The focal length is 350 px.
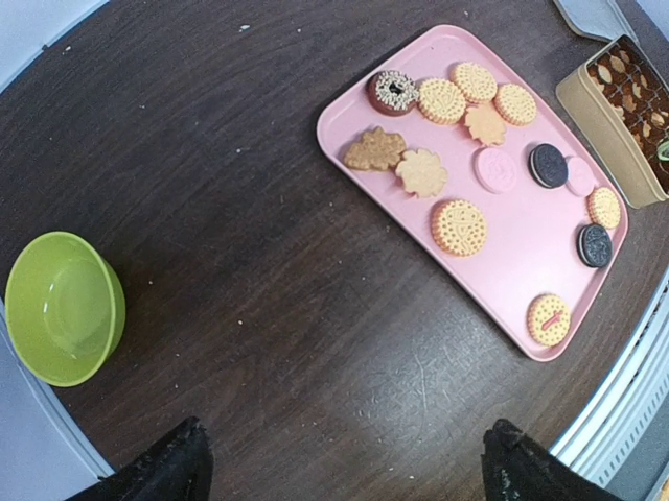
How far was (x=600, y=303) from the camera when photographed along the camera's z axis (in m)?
0.307

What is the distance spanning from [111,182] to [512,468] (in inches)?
13.14

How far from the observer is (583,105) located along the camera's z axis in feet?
0.988

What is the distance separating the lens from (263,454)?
252 millimetres

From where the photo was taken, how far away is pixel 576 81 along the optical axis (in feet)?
0.956

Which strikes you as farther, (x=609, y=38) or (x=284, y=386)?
(x=609, y=38)

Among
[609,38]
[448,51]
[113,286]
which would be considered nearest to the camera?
[113,286]

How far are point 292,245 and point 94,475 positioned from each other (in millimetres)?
288

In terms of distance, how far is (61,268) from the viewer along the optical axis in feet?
0.752

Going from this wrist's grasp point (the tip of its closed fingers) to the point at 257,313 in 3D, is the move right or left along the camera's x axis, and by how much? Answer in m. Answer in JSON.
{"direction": "left", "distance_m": 0.067}

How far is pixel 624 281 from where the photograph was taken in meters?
0.315

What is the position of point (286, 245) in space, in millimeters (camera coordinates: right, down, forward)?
(-44, -12, 273)

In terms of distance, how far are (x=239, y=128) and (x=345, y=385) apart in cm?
23.0

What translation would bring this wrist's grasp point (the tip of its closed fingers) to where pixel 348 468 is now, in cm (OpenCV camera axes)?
(0.3, 11.9, 16.6)

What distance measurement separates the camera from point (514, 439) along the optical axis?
76 millimetres

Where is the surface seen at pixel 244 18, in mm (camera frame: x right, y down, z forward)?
(-101, -248, 291)

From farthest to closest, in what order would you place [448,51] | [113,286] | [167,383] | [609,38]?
[609,38] > [448,51] > [167,383] > [113,286]

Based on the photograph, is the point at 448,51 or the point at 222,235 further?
the point at 448,51

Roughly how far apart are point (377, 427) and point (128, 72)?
404 millimetres

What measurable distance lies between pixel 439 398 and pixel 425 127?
0.236 meters

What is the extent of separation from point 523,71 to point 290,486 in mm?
481

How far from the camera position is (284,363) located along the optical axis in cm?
26.3

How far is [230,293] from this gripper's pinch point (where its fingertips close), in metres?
0.194

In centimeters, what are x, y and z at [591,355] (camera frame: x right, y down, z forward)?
(26.1, 9.9, 30.0)

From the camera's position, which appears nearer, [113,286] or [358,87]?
[113,286]

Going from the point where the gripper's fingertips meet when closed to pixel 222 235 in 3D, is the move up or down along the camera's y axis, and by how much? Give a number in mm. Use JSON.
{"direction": "up", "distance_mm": 74}

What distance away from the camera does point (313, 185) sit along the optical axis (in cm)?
28.1
